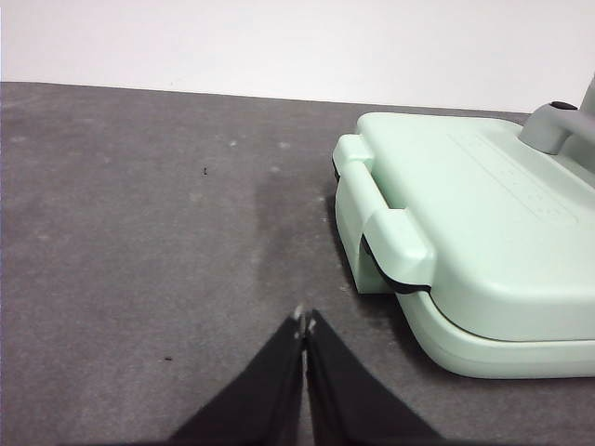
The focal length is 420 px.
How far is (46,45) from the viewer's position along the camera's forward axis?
2.015ft

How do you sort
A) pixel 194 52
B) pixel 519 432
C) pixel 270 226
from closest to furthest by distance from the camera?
pixel 519 432 → pixel 270 226 → pixel 194 52

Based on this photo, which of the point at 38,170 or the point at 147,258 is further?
the point at 38,170

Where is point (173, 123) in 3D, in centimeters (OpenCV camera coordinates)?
(-17.4, -13.3, 56.2)

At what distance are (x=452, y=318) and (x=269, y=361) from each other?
15.6cm

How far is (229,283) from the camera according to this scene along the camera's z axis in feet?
1.018

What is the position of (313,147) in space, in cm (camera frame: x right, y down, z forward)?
(1.2, -9.8, 54.0)

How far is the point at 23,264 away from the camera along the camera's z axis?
0.306 metres

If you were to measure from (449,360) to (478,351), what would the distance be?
0.018 metres

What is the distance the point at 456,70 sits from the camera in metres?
0.711

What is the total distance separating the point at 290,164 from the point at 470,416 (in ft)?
1.073

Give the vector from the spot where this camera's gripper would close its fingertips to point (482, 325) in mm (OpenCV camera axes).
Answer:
(88, 22, 89)

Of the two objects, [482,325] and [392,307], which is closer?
[482,325]

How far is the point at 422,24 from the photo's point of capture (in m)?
0.663

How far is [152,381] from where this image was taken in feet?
0.778

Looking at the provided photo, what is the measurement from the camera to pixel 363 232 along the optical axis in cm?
27.6

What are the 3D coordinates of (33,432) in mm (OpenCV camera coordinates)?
(-133, 103, 207)

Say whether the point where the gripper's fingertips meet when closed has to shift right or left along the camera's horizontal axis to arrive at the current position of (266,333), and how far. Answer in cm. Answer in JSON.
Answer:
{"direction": "left", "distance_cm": 2.6}

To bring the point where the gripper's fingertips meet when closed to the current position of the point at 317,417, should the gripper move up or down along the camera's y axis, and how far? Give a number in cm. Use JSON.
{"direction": "down", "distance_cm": 1.8}

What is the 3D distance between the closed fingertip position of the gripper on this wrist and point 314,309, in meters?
0.175

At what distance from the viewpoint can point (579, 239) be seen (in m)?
0.239

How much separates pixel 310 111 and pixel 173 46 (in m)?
0.226

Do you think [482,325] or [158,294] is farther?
[158,294]

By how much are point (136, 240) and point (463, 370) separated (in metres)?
0.257

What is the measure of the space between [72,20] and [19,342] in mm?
527

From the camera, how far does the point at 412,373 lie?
25.9cm

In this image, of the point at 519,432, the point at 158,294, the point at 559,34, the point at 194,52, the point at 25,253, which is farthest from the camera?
the point at 559,34
